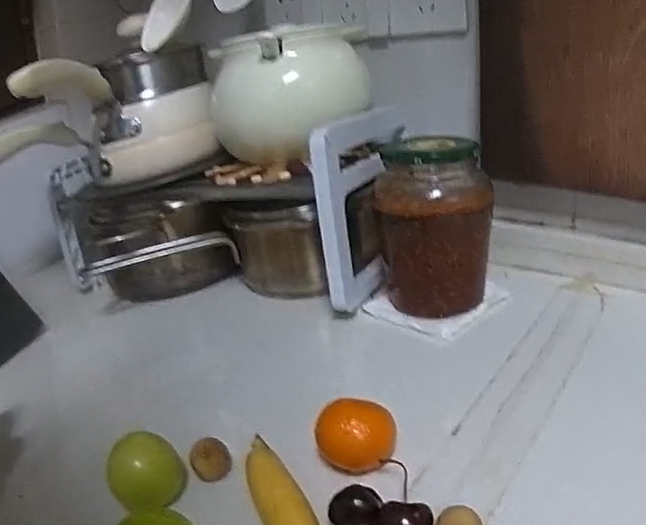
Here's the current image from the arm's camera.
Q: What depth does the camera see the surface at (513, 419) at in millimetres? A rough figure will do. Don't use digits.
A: three hundred thirty-five millimetres
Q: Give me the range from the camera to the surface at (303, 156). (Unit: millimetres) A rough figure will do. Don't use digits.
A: five hundred fourteen millimetres
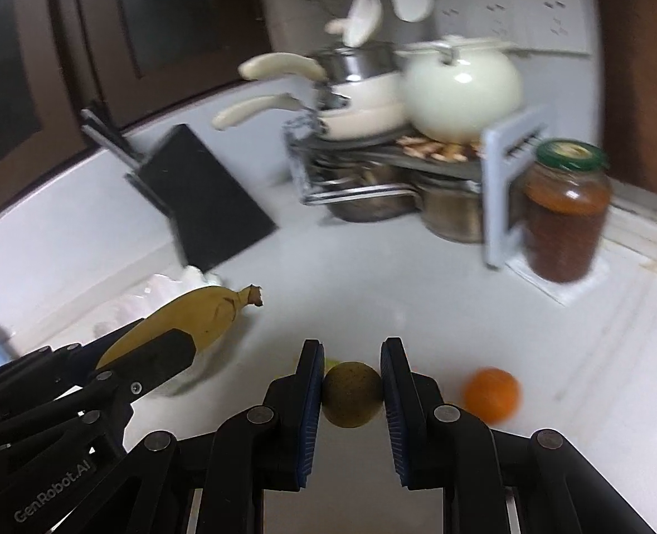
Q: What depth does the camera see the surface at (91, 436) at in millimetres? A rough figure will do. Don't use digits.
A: seventy millimetres
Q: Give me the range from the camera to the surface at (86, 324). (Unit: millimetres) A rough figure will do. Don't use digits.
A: five hundred seven millimetres
